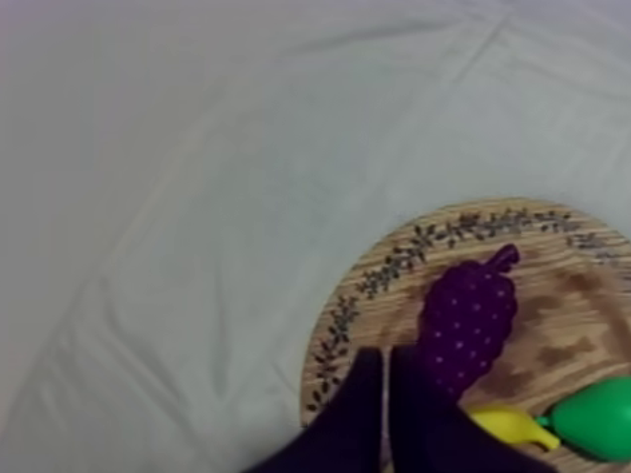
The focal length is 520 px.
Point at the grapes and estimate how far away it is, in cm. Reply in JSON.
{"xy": [468, 321], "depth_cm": 36.0}
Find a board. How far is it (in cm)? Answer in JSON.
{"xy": [618, 287], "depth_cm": 38.5}
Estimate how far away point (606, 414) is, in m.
0.318
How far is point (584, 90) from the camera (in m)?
0.448
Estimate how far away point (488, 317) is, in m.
0.360
